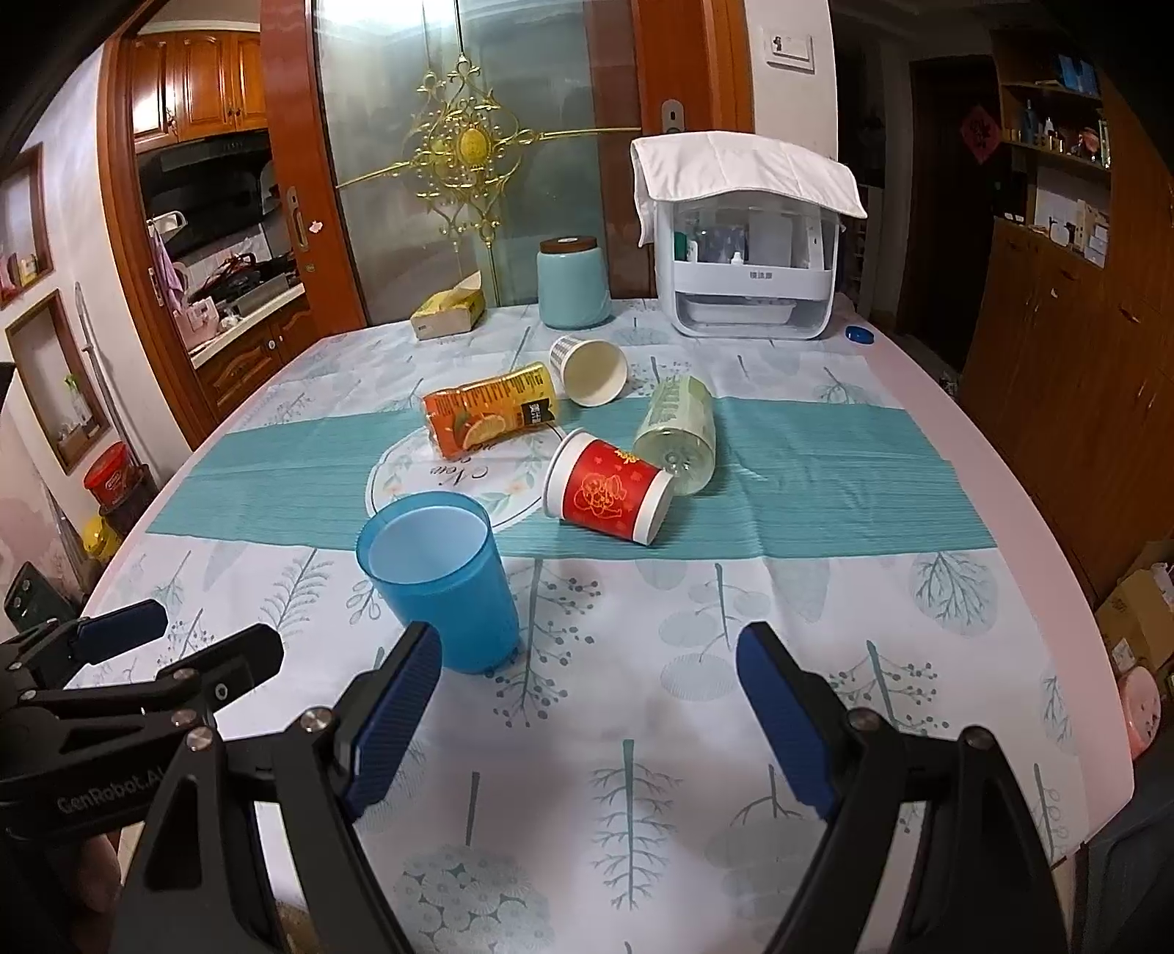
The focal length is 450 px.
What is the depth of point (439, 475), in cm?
40.0
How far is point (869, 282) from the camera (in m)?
2.43
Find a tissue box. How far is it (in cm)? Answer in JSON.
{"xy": [454, 310], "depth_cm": 65.4}
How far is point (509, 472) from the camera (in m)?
0.39
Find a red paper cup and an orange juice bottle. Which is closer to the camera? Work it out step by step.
Red paper cup: pixel (601, 488), depth ~ 29.4 cm
Orange juice bottle: pixel (467, 419), depth ~ 39.1 cm
Comparison: 29.4 < 39.1
Closer to the camera: red paper cup
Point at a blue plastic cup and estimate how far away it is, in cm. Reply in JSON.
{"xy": [425, 551], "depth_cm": 20.6}
